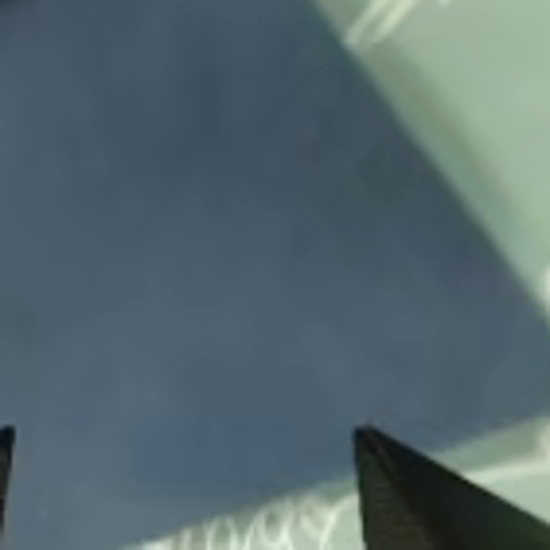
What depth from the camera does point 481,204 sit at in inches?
8.13

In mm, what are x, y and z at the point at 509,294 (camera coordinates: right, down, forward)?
(53, 4, 210)

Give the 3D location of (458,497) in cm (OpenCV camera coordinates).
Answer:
(3.1, 3.9, 15.9)

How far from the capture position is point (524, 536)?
5.66 inches

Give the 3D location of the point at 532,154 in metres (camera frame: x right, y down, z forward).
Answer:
(0.054, -0.025, 0.195)

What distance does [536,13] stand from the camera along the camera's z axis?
0.189m

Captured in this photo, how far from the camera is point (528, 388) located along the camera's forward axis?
21.3 cm

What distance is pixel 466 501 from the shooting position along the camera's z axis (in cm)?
15.7

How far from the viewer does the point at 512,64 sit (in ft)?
0.632

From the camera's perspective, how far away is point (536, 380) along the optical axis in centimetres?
21.1

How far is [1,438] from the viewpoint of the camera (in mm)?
182

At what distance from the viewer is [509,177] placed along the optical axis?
199mm
